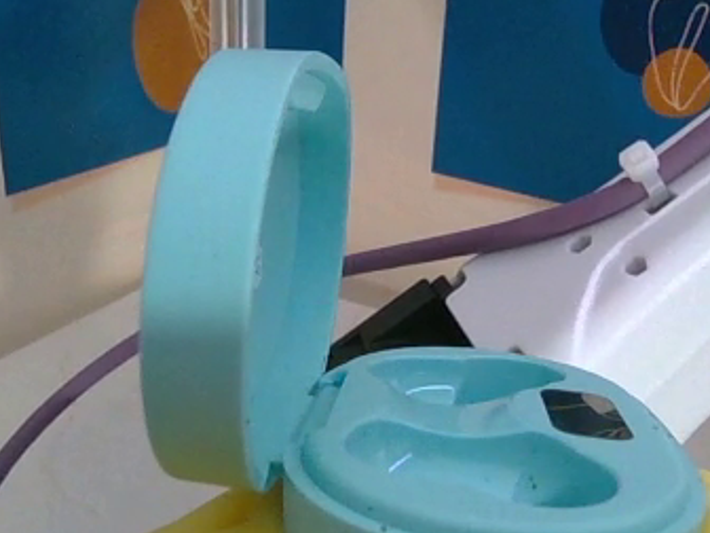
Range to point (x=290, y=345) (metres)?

0.107 metres

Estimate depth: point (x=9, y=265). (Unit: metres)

0.755 metres

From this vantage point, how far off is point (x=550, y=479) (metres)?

0.081 metres

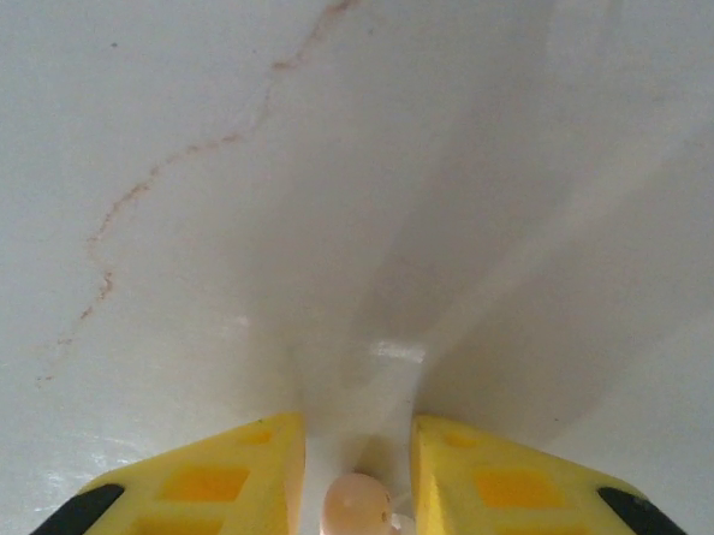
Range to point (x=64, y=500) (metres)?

0.119 metres

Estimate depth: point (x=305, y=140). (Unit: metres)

0.070 metres

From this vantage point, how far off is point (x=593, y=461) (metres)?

0.090 metres

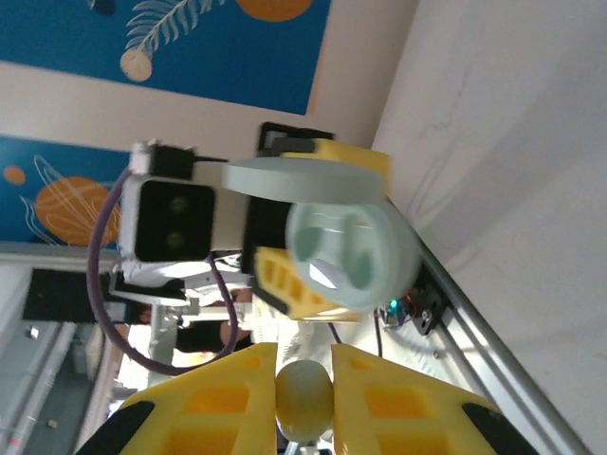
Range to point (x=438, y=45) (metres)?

0.534 metres

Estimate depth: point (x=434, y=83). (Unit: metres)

0.536 metres

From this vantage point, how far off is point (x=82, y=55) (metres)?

0.602 metres

